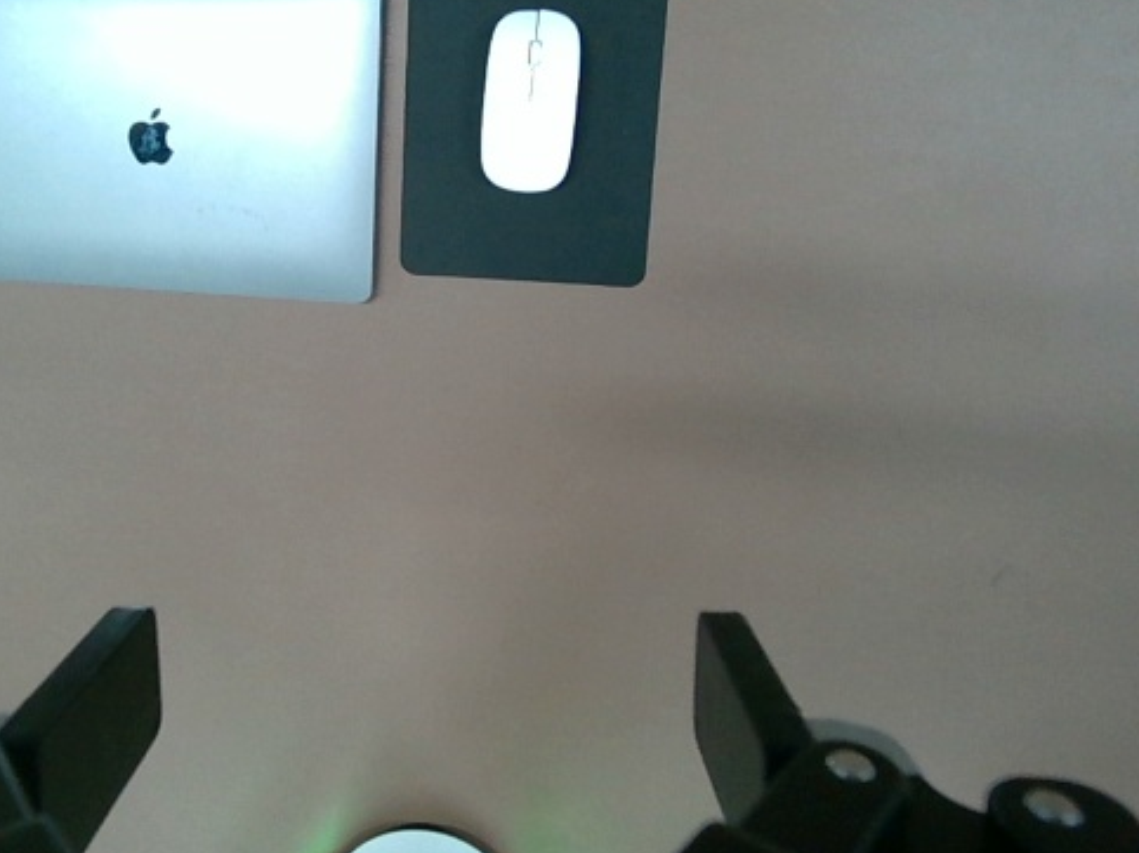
Operator: If a slot were cut just big enough for the silver laptop at (149, 126) to pass through lying flat, could the mouse at (531, 86) also pass through it?
[A] no
[B] yes
Robot: B
Operator: In the camera image, which one lacks the other on its right side: the mouse at (531, 86) or the silver laptop at (149, 126)?
[A] the mouse
[B] the silver laptop
Robot: A
Operator: Suppose the silver laptop at (149, 126) stays put and the mouse at (531, 86) gets nudged away from it. Seen from the camera, does the mouse at (531, 86) slide left or right?
[A] left
[B] right
Robot: B
